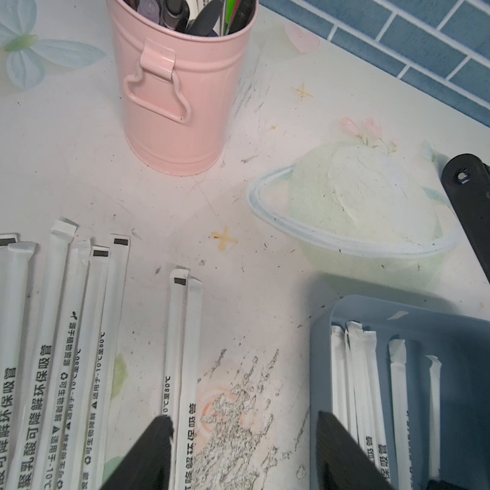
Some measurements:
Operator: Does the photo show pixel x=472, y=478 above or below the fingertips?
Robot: Below.
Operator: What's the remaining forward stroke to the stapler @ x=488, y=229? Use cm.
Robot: Approximately 23.8 centimeters.
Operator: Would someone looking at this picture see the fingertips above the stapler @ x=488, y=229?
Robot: No.
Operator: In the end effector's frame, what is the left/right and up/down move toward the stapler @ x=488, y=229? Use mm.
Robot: 285 millimeters to the right, then 24 millimeters down.
